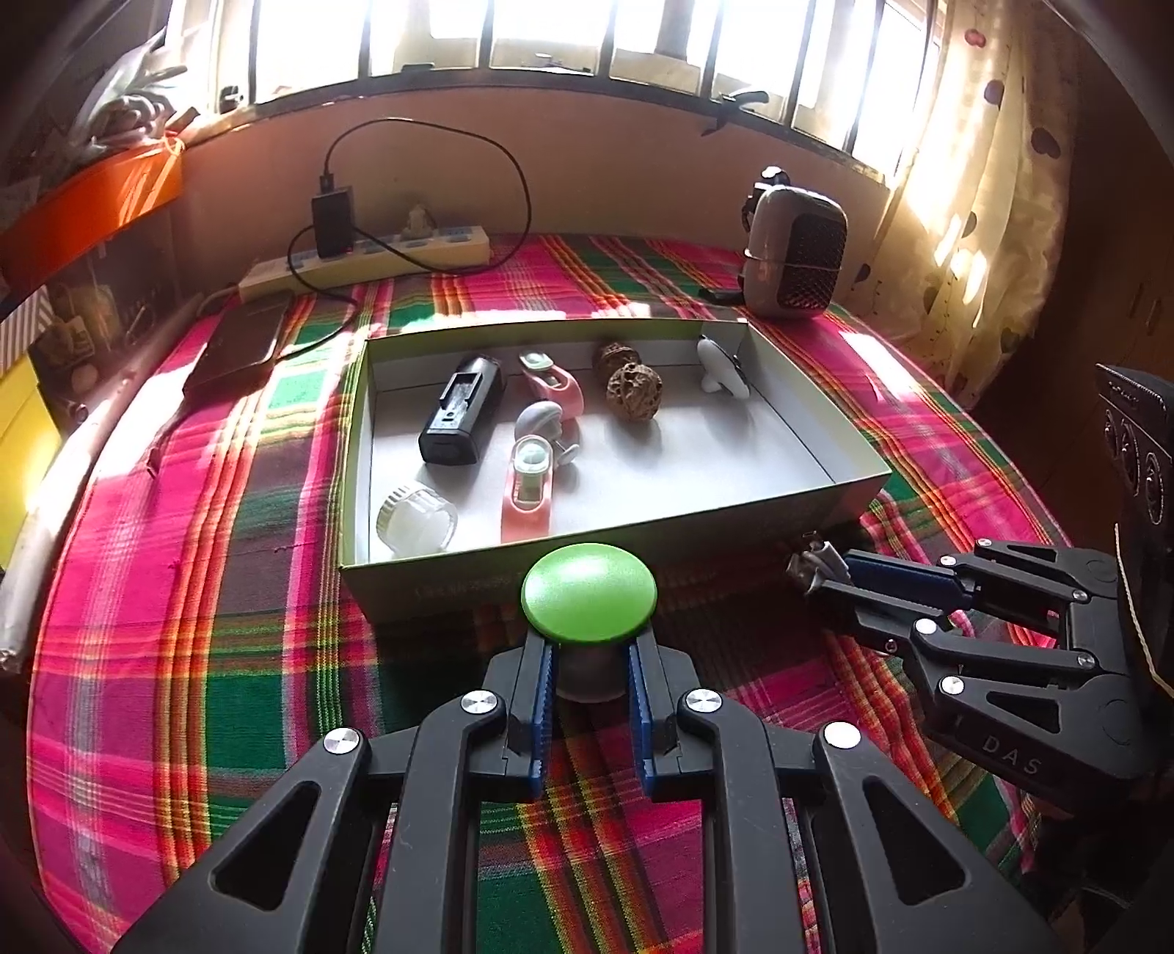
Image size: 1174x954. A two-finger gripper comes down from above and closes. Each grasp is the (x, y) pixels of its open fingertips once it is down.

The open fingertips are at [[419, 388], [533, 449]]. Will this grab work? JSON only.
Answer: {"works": false, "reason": "blocked"}

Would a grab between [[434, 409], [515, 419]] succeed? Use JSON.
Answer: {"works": true}

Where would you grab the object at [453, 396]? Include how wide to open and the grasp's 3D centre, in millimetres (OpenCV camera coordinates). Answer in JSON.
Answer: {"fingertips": [[426, 413], [514, 423]], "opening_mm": 46, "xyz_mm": [-59, -40, 220]}

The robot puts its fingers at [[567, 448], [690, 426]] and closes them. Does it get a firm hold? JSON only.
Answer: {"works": false, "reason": "slips"}

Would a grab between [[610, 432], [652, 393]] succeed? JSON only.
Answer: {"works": true}

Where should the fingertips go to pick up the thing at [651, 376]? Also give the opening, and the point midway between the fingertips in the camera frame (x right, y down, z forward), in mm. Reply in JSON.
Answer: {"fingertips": [[594, 391], [664, 433]], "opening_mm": 48, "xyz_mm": [22, -47, 237]}

